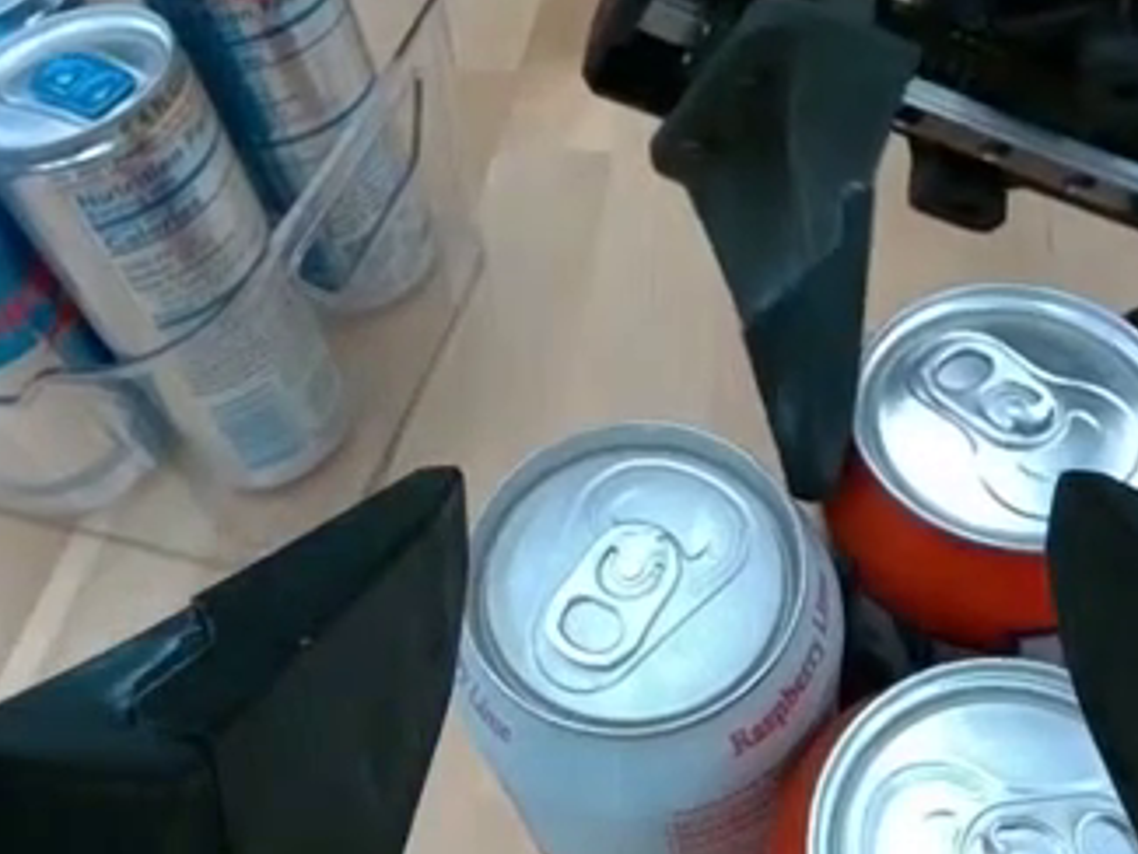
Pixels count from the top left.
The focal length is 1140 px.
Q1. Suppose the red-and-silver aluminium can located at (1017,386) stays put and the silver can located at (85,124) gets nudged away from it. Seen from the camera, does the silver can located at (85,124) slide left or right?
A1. left

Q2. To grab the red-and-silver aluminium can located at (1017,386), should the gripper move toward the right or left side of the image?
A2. right

